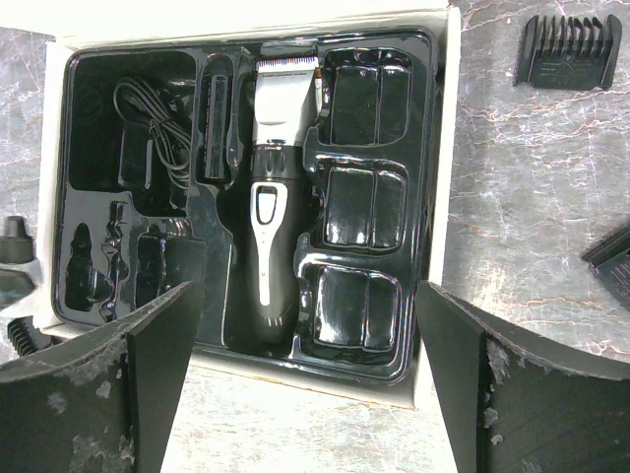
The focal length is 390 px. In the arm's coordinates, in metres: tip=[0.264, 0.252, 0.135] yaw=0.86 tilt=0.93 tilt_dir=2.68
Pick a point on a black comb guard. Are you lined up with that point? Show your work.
Black comb guard: pixel (569, 54)
Going straight down, the gripper lands at: (350, 276)
Gap right in the image ≈ 0.122 m
Gap up in the image ≈ 0.126 m
Image right, in the arm's axes = (cos(yaw), sin(yaw)) = (cos(0.86), sin(0.86)) = (0.652, 0.758)
Image up, in the arm's axes = (-sin(yaw), cos(yaw)) = (-0.758, 0.652)
Move = gap right × image right + gap up × image up = 0.122 × (0.652, 0.758) + 0.126 × (-0.758, 0.652) = (-0.016, 0.175) m
New position = tip + move = (0.264, 0.252) + (-0.016, 0.175) = (0.248, 0.427) m
Length of the move = √((-0.016)² + 0.175²) = 0.176 m
Lined up (within 0.02 m)? 0.176 ≥ 0.02, so no
